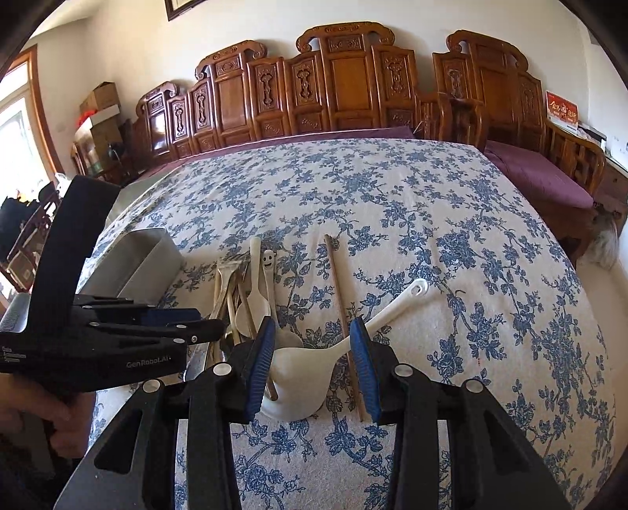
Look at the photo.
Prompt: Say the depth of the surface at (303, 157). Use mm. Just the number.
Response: 522

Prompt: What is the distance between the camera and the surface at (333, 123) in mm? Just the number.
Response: 1107

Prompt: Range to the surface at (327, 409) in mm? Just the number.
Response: 150

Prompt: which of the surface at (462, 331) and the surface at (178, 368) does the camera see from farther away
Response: surface at (462, 331)

